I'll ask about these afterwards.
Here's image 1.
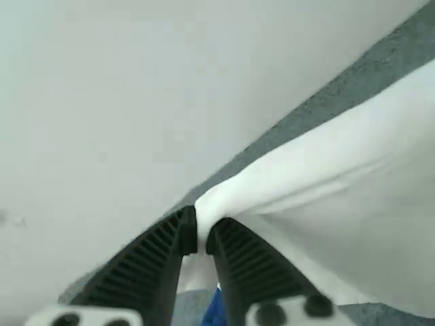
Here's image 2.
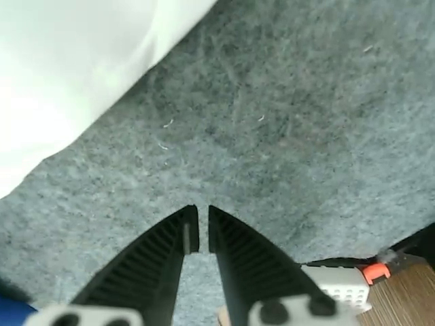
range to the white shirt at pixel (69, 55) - 94 millimeters
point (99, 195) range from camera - 150 millimeters
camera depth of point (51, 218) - 155 millimeters
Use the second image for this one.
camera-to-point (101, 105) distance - 107 millimeters
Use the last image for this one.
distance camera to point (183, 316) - 238 millimeters
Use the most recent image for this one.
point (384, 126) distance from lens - 150 millimeters
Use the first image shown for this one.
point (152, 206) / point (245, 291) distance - 555 millimeters
